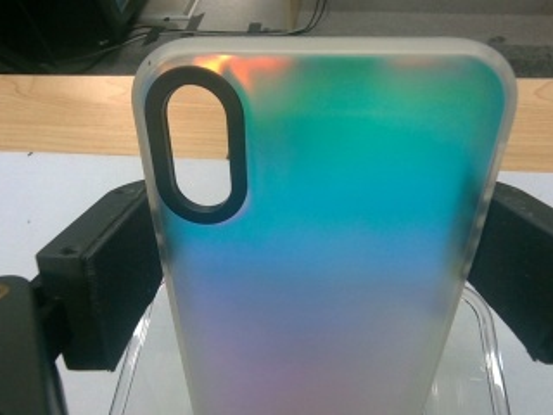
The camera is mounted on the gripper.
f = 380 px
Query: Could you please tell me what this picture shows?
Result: An iridescent, translucent phone case is held upright between two black gripper jaws, above a white surface with a clear plastic item and a strip of light wood behind it.
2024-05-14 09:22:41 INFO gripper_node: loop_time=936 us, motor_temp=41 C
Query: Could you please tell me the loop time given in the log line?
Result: 936 us
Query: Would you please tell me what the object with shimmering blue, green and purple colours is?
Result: It is a phone case.
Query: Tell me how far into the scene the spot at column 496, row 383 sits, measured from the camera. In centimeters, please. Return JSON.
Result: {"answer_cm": 15.4}
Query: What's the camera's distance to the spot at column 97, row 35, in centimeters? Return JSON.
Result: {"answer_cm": 134.2}
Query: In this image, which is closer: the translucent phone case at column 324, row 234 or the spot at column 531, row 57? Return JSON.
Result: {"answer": "translucent phone case at column 324, row 234"}
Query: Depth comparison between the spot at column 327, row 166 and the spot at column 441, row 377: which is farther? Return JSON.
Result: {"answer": "spot at column 441, row 377"}
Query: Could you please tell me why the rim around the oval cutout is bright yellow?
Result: The rim is actually black.
